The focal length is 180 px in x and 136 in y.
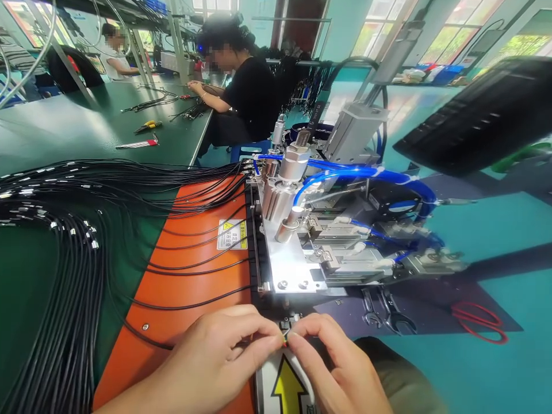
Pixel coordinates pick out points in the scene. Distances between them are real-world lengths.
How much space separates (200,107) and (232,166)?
79.2 centimetres

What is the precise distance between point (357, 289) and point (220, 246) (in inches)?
12.40

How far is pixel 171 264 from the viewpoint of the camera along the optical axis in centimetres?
24.9

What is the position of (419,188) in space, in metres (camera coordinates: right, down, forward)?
(0.171, -0.029, 0.259)

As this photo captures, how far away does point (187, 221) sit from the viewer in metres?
0.321

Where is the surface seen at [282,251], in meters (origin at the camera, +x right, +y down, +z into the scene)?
(0.006, 0.069, 0.217)

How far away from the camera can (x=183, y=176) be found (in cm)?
42.6

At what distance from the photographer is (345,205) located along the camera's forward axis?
385 mm

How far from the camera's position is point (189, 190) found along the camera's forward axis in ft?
1.274

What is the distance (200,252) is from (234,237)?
6.4cm

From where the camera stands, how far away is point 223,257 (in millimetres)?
274

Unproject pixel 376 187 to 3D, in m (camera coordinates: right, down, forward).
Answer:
(0.143, -0.038, 0.299)

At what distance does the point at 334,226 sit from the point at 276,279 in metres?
0.182

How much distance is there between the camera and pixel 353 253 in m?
0.283

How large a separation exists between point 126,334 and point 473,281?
2.213 ft

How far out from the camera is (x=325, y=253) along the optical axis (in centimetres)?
25.8

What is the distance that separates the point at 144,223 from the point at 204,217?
4.35 inches

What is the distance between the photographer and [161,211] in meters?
0.329
